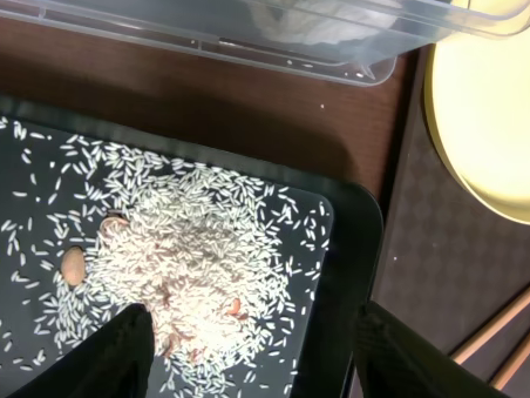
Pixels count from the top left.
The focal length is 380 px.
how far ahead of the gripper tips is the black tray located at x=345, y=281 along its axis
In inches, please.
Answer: 4.5 in
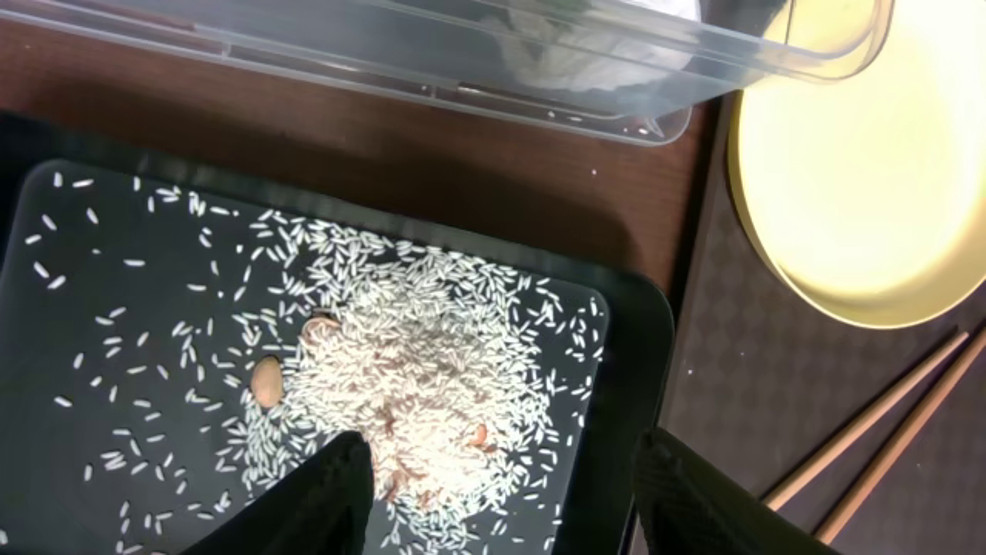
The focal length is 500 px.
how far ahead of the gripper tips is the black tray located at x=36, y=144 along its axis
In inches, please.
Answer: 4.3 in
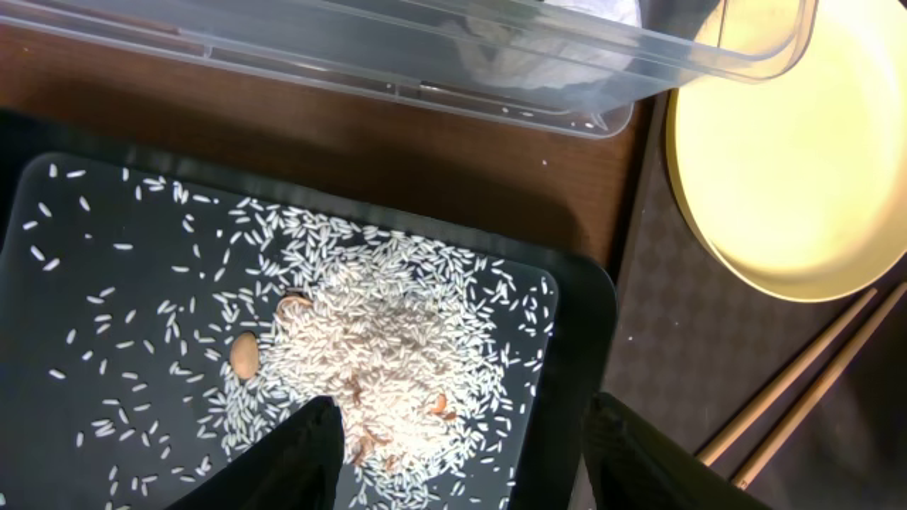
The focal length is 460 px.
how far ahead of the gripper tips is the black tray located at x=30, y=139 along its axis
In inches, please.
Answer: 4.3 in
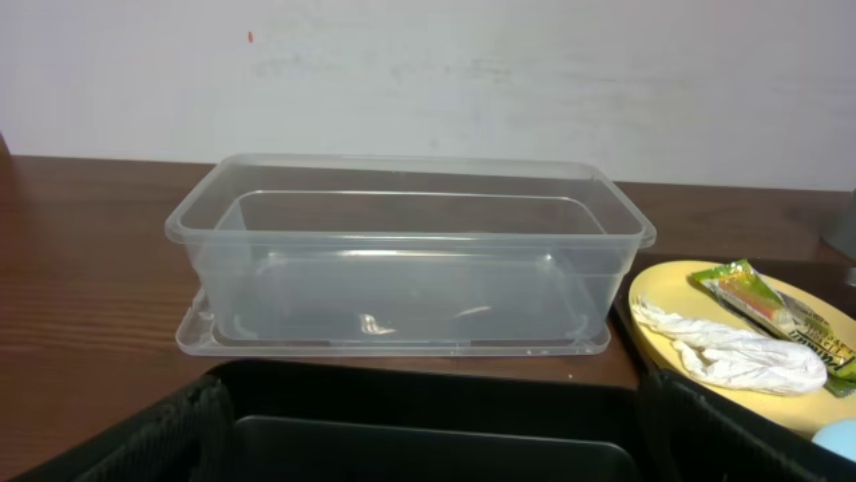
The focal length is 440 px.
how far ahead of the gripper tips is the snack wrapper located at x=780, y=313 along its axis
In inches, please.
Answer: 8.8 in
